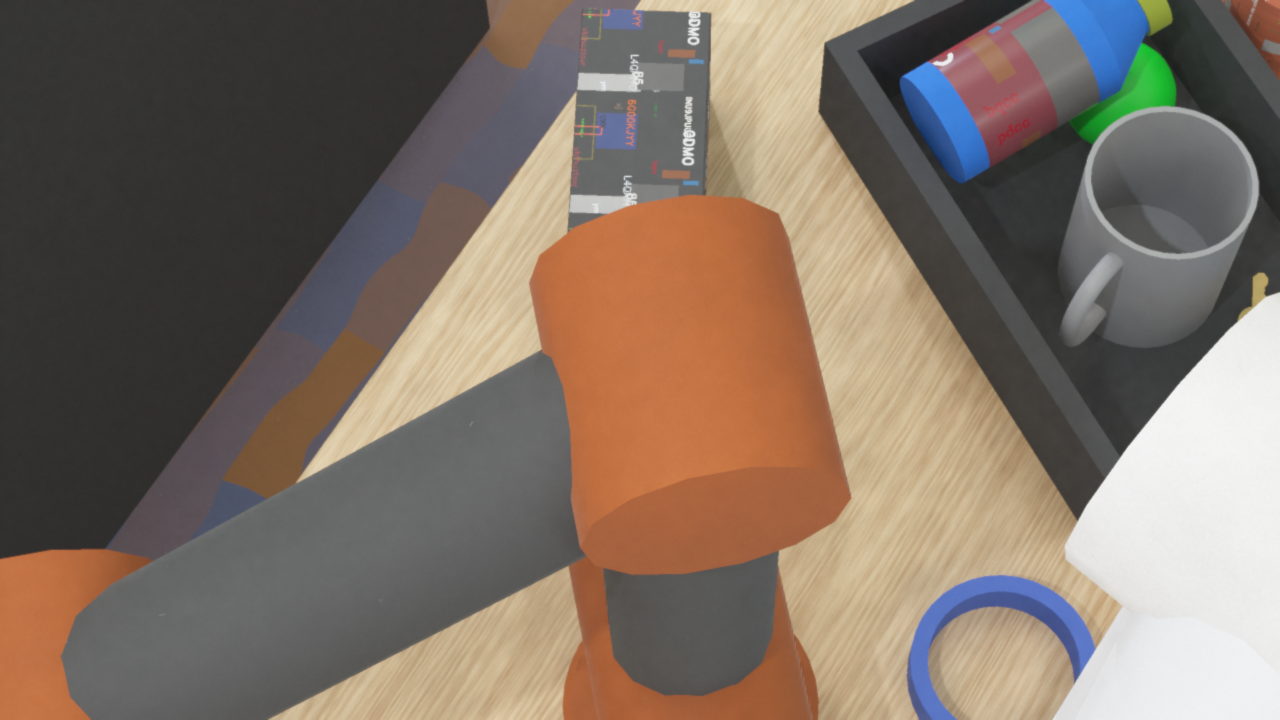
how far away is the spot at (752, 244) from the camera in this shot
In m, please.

Its depth is about 0.92 m.

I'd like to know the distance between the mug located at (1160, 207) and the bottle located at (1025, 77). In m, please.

About 0.14 m.

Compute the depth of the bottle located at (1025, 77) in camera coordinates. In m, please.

I'd estimate 1.35 m.

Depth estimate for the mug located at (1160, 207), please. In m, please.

It's roughly 1.43 m from the lens.

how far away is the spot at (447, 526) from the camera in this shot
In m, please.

I'd estimate 0.93 m.

